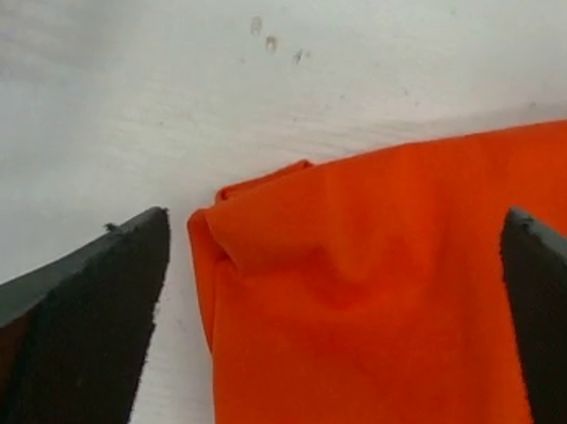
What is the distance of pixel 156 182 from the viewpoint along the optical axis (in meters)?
0.296

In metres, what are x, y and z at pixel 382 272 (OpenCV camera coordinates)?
(0.042, 0.025, 0.267)

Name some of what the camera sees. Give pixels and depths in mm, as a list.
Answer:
- shirt (434, 307): 269 mm

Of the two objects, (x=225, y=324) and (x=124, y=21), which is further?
(x=124, y=21)

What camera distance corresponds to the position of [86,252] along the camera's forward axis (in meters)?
0.126

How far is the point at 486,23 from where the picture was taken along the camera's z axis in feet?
0.991

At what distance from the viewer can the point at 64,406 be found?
4.23 inches

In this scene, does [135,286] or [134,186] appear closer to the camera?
[135,286]

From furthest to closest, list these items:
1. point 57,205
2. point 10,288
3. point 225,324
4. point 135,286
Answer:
1. point 57,205
2. point 225,324
3. point 135,286
4. point 10,288

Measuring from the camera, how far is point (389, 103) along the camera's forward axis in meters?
0.300

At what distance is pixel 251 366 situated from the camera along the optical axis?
10.25 inches

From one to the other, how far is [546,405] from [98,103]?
237 mm

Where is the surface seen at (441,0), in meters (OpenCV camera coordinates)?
(0.078, -0.105, 0.301)

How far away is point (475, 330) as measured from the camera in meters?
0.267

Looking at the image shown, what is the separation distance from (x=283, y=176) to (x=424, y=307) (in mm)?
86

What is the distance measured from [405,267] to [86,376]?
17.6 centimetres

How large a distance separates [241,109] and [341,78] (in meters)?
0.050

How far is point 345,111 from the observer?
11.79 inches
